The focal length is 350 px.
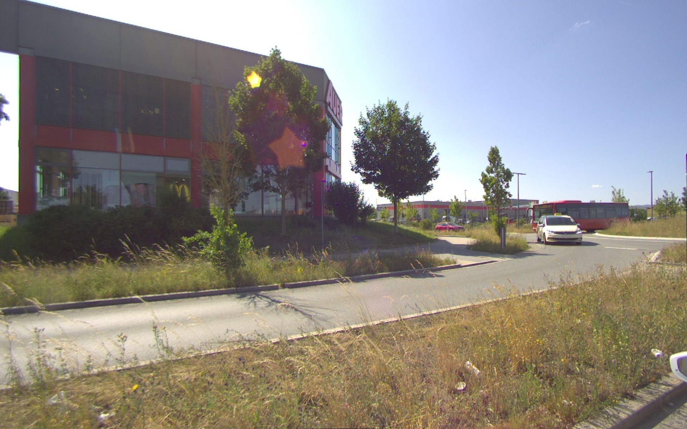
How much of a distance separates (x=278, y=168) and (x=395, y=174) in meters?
8.07

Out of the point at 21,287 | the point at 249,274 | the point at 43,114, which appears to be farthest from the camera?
the point at 43,114

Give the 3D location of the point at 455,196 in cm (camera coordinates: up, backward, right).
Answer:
(409, -7433, 2307)

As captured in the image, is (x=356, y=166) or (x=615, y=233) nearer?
(x=356, y=166)

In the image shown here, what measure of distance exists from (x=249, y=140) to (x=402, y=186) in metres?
9.30

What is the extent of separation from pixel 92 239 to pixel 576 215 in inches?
1523

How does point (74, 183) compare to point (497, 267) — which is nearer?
point (497, 267)

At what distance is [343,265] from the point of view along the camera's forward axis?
10002 mm

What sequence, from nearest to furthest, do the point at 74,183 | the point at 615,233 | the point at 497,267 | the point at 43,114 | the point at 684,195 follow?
the point at 497,267 → the point at 684,195 → the point at 43,114 → the point at 74,183 → the point at 615,233

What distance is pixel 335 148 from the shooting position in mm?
31154

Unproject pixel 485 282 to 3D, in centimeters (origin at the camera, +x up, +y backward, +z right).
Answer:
(-150, -842, 333)

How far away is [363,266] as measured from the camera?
1066 centimetres

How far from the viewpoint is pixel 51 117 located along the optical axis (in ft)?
60.8

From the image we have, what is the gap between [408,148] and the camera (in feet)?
65.0

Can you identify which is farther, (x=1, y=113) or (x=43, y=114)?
(x=43, y=114)

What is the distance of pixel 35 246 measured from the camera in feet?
41.8

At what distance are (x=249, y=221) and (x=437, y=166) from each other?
11.6 metres

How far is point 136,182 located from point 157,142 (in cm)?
260

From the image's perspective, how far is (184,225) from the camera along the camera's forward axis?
14.7 meters

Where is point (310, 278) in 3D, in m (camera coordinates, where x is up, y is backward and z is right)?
(-1.57, -9.37, -0.96)

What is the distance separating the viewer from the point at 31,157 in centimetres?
1811

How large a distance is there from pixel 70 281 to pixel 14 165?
51.5ft

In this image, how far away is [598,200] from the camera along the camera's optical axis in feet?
119
